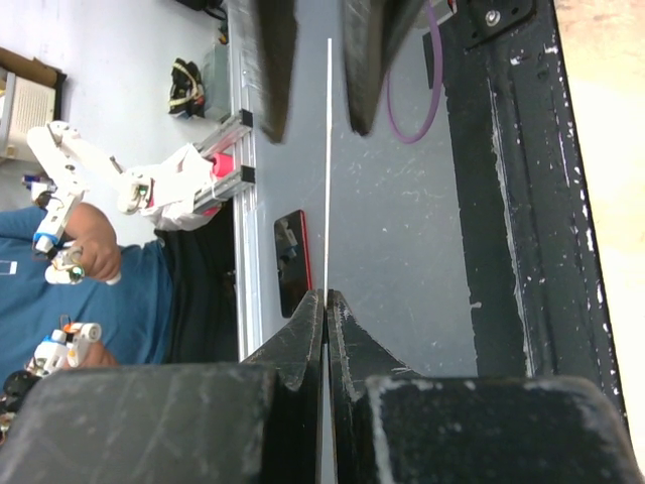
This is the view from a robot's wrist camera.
Q1. Estimate the distance between the camera and point 5,141. In millimetres, please.
A1. 1860 millimetres

Q2. point 136,129 further than 1000 millimetres from cam
A2. Yep

Q3. Based on this photo, what's the distance between point 221,288 and point 407,210 (millimetres)?
A3. 770 millimetres

